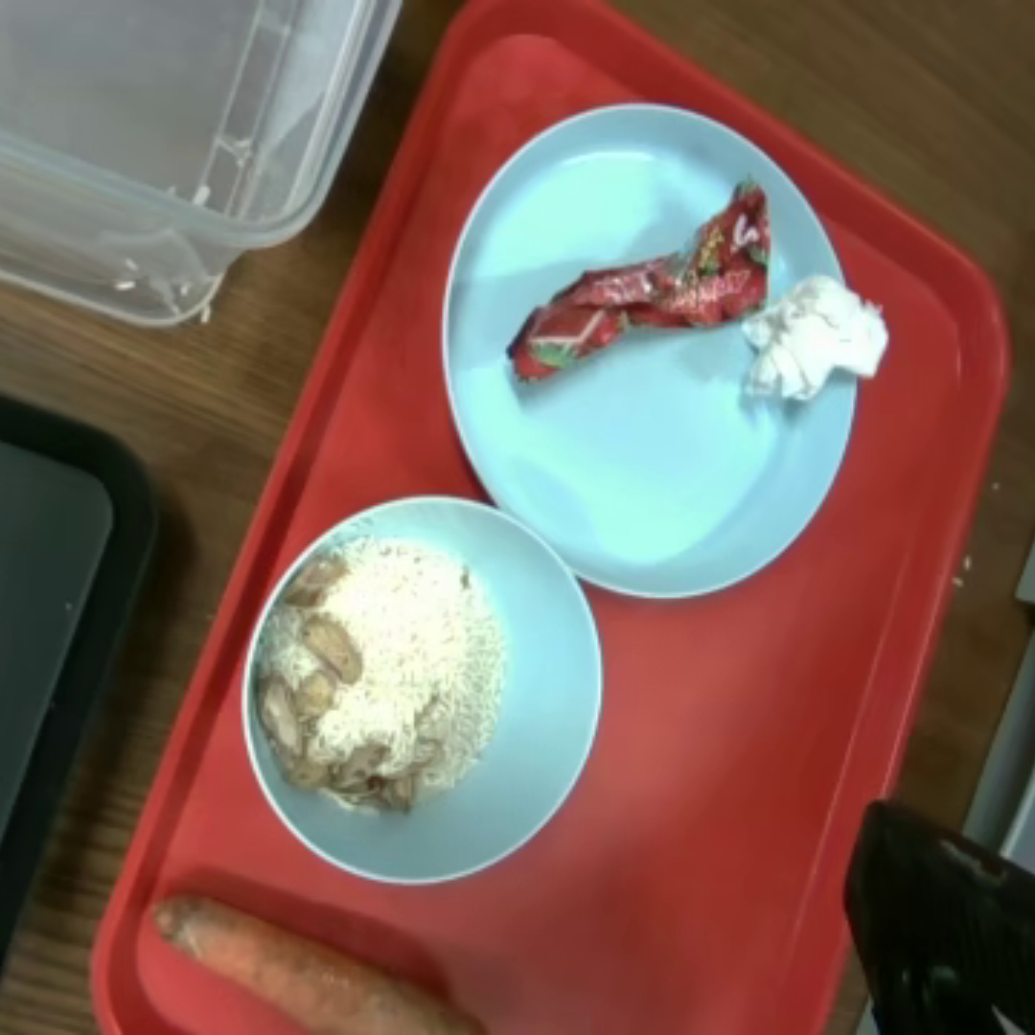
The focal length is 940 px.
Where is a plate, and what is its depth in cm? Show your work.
Location: (662, 472)
Edges: (616, 106), (677, 597)
Span in the image = √((677 − 616)² + (597 − 106)²) = 495 px
Actual span ≈ 18.4 cm
Depth = focal length × actual span / span in the image = 940 × 18.4 / 495 = 34.9 cm
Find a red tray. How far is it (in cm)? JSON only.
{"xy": [654, 921], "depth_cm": 37.2}
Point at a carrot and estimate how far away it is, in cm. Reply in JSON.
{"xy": [334, 993], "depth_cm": 29.9}
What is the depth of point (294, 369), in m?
0.32
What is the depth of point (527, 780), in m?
0.31
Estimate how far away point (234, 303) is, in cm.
31.4
